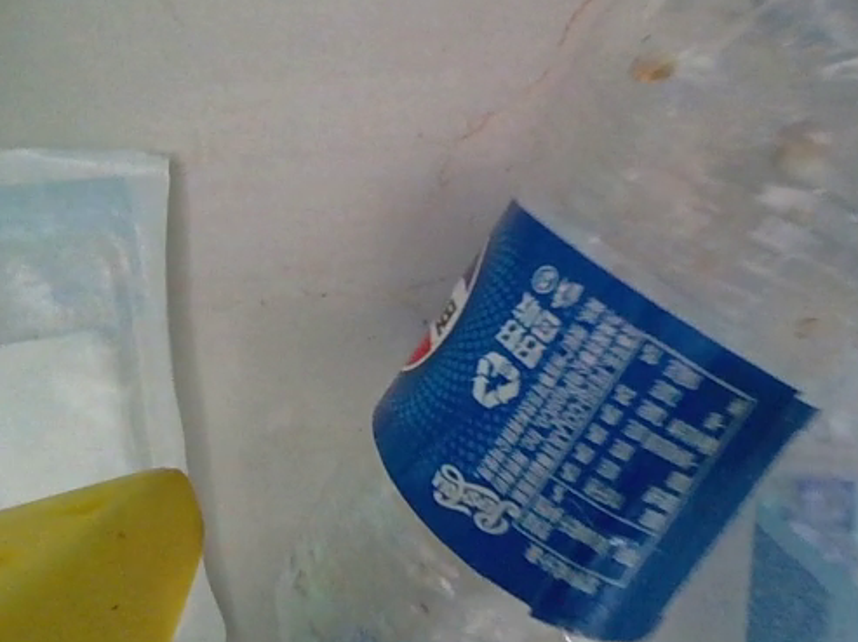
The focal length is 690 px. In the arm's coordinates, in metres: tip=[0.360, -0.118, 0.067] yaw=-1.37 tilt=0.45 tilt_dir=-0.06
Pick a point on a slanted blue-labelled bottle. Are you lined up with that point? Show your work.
Slanted blue-labelled bottle: at (662, 407)
Going straight down, the gripper lands at: (534, 504)
Error right in the image ≈ 0.014 m
Error up in the image ≈ 0.015 m
Image right, in the arm's axes = (cos(yaw), sin(yaw)) = (cos(-1.37), sin(-1.37)) = (0.199, -0.980)
Image up, in the arm's axes = (-sin(yaw), cos(yaw)) = (0.980, 0.199)
Move = error right × image right + error up × image up = 0.014 × (0.199, -0.980) + 0.015 × (0.980, 0.199) = (0.017, -0.011) m
Target = tip + move = (0.360, -0.118) + (0.017, -0.011) = (0.377, -0.129) m
Length of the move = √(0.017² + (-0.011)²) = 0.02025 m
Lined up (within 0.02 m)? 0.02025 ≥ 0.02, so no
